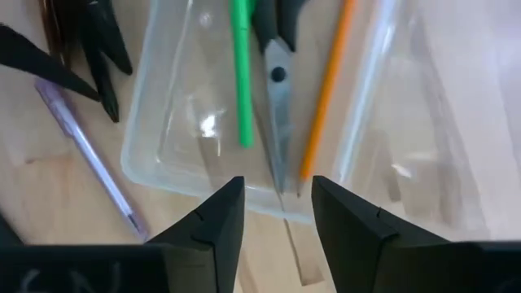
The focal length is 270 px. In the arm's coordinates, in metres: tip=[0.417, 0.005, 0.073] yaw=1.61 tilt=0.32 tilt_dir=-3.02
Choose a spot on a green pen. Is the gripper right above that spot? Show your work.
Green pen: pixel (240, 73)
Spot straight below the gripper: (278, 168)
Offset right in the picture ≈ -0.026 m
Offset up in the picture ≈ 0.064 m
Picture right, in the arm's axes = (cos(yaw), sin(yaw)) = (cos(1.61), sin(1.61)) = (-0.039, 0.999)
Picture up, in the arm's axes = (-sin(yaw), cos(yaw)) = (-0.999, -0.039)
Move = offset right × picture right + offset up × picture up = -0.026 × (-0.039, 0.999) + 0.064 × (-0.999, -0.039) = (-0.063, -0.028) m
New position = tip + move = (0.417, 0.005) + (-0.063, -0.028) = (0.354, -0.023) m
Distance to move = √((-0.063)² + (-0.028)²) = 0.069 m
Lined up (within 0.02 m)? 0.069 ≥ 0.02, so no
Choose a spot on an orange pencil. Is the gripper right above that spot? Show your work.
Orange pencil: pixel (330, 89)
Spot straight below the gripper: (278, 168)
Offset right in the picture ≈ 0.036 m
Offset up in the picture ≈ 0.056 m
Picture right, in the arm's axes = (cos(yaw), sin(yaw)) = (cos(1.61), sin(1.61)) = (-0.039, 0.999)
Picture up, in the arm's axes = (-sin(yaw), cos(yaw)) = (-0.999, -0.039)
Move = offset right × picture right + offset up × picture up = 0.036 × (-0.039, 0.999) + 0.056 × (-0.999, -0.039) = (-0.057, 0.034) m
New position = tip + move = (0.417, 0.005) + (-0.057, 0.034) = (0.360, 0.039) m
Distance to move = √((-0.057)² + 0.034²) = 0.066 m
Lined up (within 0.02 m)? 0.066 ≥ 0.02, so no
